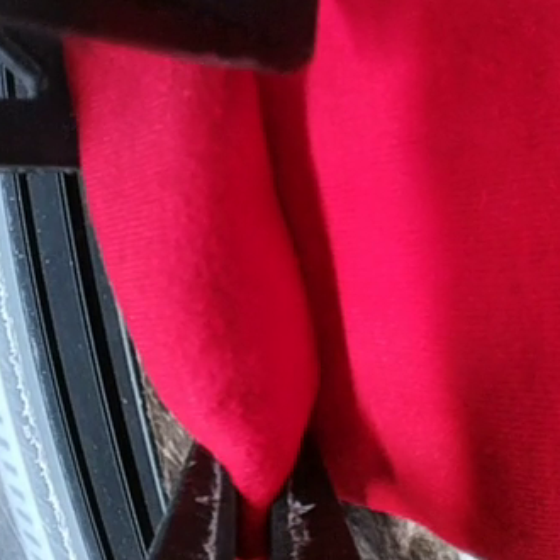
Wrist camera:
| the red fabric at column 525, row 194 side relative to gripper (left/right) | Right. |
